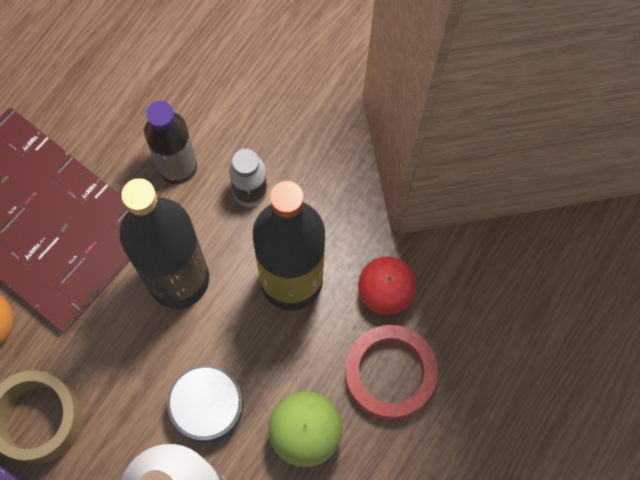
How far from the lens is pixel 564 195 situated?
120.4 centimetres

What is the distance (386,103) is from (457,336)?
0.298 metres

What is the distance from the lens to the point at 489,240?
4.041ft

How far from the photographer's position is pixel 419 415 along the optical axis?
116.7cm

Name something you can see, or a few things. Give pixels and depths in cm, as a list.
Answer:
- bottle (248, 178): 116.3 cm

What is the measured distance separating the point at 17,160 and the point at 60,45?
6.77 inches

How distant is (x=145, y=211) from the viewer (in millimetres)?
930

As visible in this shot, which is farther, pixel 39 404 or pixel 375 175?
pixel 375 175

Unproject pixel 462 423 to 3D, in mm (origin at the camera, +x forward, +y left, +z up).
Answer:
(1165, -166, -214)

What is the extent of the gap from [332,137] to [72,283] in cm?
36.8

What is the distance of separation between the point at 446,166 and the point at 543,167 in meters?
0.128

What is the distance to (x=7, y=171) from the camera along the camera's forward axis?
4.049ft

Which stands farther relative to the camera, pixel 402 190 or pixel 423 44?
pixel 402 190

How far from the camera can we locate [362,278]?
116.6 cm

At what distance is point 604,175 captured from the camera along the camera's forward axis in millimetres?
1157

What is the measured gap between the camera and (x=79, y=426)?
3.766 feet

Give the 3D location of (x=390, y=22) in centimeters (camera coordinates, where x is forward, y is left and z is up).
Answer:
(98.2, -6.9, 21.4)

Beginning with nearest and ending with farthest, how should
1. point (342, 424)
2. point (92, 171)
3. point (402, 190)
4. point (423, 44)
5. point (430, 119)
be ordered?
point (423, 44)
point (430, 119)
point (402, 190)
point (342, 424)
point (92, 171)
